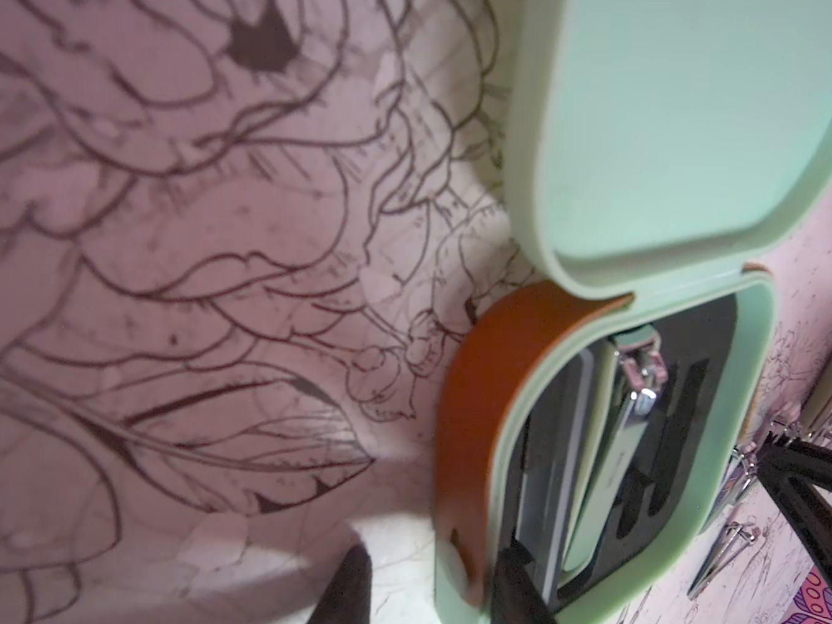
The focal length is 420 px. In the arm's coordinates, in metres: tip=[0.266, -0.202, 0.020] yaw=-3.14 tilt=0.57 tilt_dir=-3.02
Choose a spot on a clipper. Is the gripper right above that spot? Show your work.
Clipper: pixel (617, 435)
Where the gripper would land: (411, 541)
Offset right in the picture ≈ 0.048 m
Offset up in the picture ≈ 0.023 m
Picture right, in the arm's axes = (cos(yaw), sin(yaw)) = (cos(-3.14), sin(-3.14)) = (-1.000, -0.002)
Picture up, in the arm's axes = (-sin(yaw), cos(yaw)) = (0.002, -1.000)
Move = offset right * picture right + offset up * picture up = 0.048 * (-1.000, -0.002) + 0.023 * (0.002, -1.000) = (-0.048, -0.023) m
Target = tip + move = (0.266, -0.202) + (-0.048, -0.023) = (0.218, -0.225) m
Length of the move = sqrt((-0.048)^2 + (-0.023)^2) = 0.053 m
Lined up (within 0.02 m)? 0.053 >= 0.02, so no
